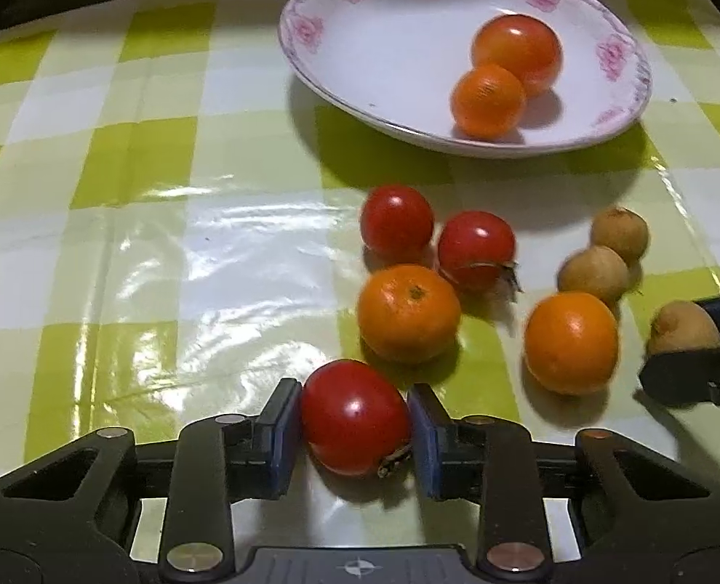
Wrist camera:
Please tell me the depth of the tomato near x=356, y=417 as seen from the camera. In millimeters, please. Roughly 134 millimeters.
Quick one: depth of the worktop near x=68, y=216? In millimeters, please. Roughly 211 millimeters.
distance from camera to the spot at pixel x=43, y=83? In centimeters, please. Roughly 26.4 centimeters.
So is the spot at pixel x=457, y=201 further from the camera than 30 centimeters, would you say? No.
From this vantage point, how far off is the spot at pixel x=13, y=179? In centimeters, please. Roughly 22.2 centimeters.
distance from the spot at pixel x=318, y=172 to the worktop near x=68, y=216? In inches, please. Roughly 4.4 inches.
